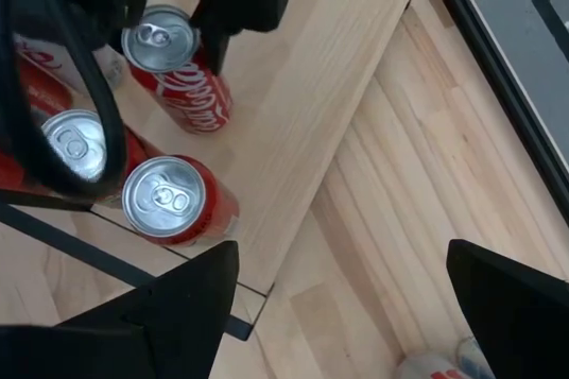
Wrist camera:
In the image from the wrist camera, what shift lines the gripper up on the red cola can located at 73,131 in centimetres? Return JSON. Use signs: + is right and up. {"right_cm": -17.4, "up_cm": 1.4}
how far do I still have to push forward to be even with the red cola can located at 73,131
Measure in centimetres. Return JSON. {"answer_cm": 13.6}
